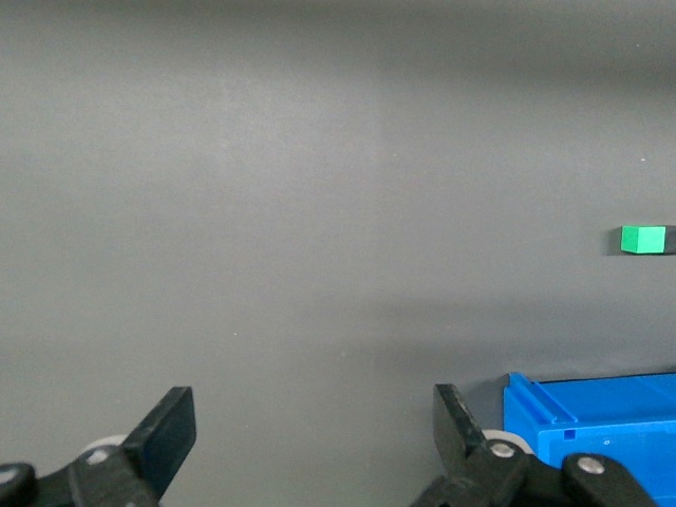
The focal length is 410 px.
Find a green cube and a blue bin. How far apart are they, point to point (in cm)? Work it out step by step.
Green cube: at (639, 238), depth ~ 54.7 cm
Blue bin: at (620, 417), depth ~ 49.1 cm
Difference across the image ~ 22.9 cm
Depth difference = 54.7 - 49.1 = 5.6 cm
Straight-line distance = sqrt(difference across the image**2 + depth difference**2) = sqrt(22.9**2 + 5.6**2) = 23.6 cm
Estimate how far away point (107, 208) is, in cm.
56.4
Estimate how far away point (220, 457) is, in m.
0.621
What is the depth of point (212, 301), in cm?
58.5
